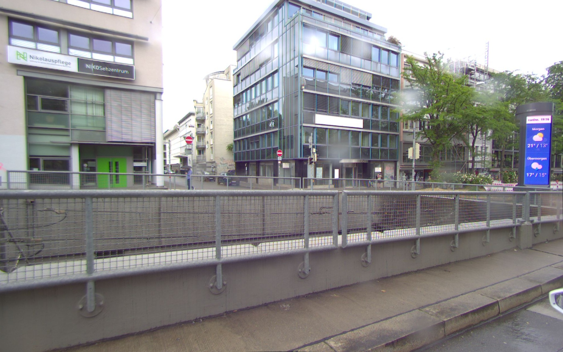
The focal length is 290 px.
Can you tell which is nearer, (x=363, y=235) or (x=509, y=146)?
(x=363, y=235)

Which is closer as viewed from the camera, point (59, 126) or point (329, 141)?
point (59, 126)

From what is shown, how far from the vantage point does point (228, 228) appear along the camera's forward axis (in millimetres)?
11136

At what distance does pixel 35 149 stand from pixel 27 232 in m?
12.8

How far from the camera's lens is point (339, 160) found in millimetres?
30364

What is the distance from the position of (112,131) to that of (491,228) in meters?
21.4

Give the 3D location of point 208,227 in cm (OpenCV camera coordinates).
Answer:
(-280, 177, 1074)

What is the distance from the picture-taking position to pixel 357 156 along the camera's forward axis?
3072 cm

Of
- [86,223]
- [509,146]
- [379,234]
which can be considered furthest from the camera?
[509,146]

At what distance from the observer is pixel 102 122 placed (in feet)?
63.8

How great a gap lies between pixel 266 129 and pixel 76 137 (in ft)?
59.5

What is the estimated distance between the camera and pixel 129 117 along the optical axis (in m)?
20.0

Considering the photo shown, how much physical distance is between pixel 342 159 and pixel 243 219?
20399 millimetres

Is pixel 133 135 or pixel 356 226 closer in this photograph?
pixel 356 226

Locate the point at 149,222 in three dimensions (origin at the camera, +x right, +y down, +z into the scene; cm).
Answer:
(-451, 145, 974)

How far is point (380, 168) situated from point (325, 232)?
2282cm

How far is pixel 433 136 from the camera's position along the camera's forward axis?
2999 centimetres

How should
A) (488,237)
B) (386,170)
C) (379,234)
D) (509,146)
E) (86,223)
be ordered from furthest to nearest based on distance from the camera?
1. (509,146)
2. (386,170)
3. (379,234)
4. (86,223)
5. (488,237)

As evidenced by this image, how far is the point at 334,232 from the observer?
544 inches

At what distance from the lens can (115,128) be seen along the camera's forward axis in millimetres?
19643

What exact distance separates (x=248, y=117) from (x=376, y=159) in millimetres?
16646

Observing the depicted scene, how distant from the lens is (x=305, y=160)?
28.2 meters

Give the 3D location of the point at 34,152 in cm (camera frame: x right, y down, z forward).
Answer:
(-1520, -153, 1764)
